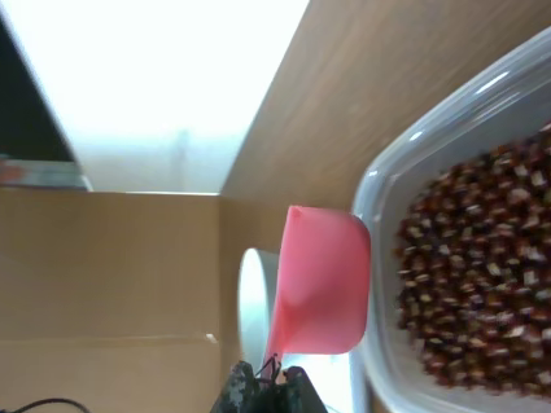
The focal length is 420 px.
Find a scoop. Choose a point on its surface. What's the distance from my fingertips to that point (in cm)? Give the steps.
Where the fingertips would meet: pixel (276, 386), depth ≈ 9.5 cm
Scoop: pixel (320, 312), depth ≈ 10.4 cm
Ahead = object depth - fingertip depth = 10.4 - 9.5 = 0.9 cm
Right of the fingertips ≈ 1.1 cm
Down from the fingertips ≈ -1.5 cm
Straight-line distance = √(ahead² + right² + down²) = √(0.9² + 1.1² + (-1.5)²) = 2.1 cm
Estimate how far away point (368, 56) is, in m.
0.365
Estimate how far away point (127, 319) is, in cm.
113.5
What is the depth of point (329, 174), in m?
0.445
